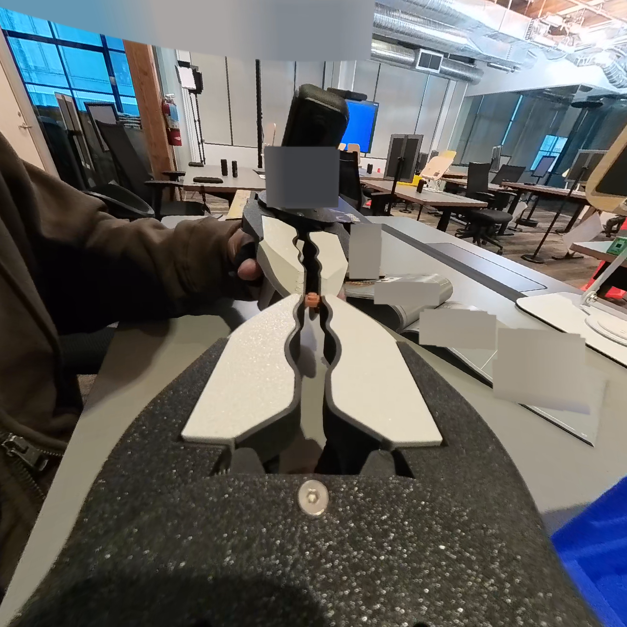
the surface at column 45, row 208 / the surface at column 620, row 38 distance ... 730.3 centimeters
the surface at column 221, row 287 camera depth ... 30.6 centimeters
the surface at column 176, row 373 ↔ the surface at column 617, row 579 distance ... 32.8 centimeters
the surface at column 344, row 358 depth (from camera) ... 8.8 centimeters
